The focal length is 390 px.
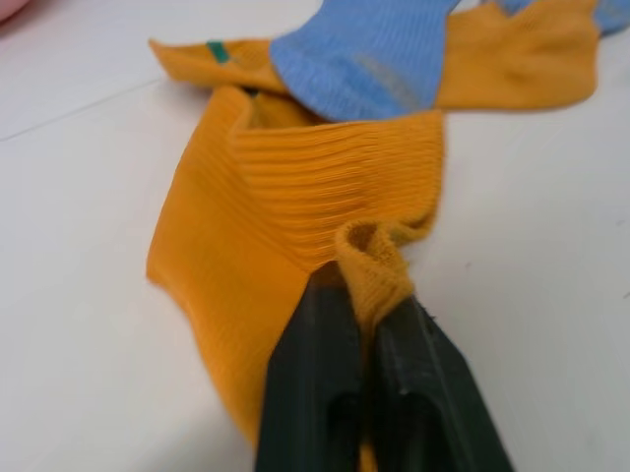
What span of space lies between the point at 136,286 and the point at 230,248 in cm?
3.5

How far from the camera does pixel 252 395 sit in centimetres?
9.0

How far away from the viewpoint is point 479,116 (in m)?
0.171

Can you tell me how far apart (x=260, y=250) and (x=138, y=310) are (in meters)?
0.042

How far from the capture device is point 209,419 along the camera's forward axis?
9.5cm

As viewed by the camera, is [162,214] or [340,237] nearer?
[340,237]

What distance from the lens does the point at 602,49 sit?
201 mm

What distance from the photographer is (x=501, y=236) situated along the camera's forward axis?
0.126 metres

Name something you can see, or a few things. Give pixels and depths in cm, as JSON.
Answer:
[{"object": "mustard yellow sock", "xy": [277, 197], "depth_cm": 11.1}]

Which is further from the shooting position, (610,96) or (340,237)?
(610,96)

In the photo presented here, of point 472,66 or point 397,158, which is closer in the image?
point 397,158

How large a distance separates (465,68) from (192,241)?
0.155 meters

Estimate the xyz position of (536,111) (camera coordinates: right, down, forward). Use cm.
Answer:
(9.8, -5.4, 17.1)

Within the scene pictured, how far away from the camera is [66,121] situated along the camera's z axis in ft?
0.641

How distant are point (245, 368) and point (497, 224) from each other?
0.091 metres

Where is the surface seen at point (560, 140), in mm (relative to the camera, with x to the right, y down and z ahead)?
(101, -38, 159)

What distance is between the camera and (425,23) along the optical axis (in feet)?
0.689

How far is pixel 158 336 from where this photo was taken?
0.361ft
